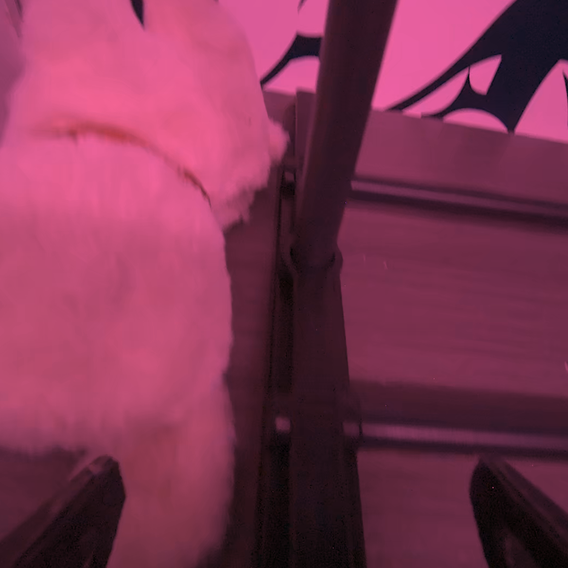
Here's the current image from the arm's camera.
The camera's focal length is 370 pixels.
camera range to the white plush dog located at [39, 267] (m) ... 0.10
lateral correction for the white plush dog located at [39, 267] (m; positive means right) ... -0.07
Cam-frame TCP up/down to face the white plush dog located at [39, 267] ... up
